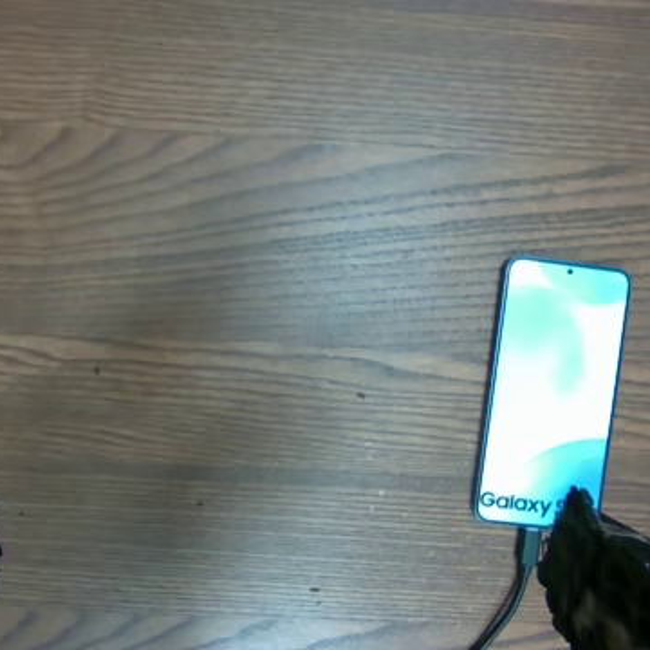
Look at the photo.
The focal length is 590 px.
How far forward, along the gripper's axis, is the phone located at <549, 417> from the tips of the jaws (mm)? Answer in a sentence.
Along the tool axis, the phone located at <549, 417> sits beyond the tool tip by 217 mm.
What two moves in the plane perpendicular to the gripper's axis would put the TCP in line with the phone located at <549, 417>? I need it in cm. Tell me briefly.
Shift 16.1 cm right and 12.9 cm down.
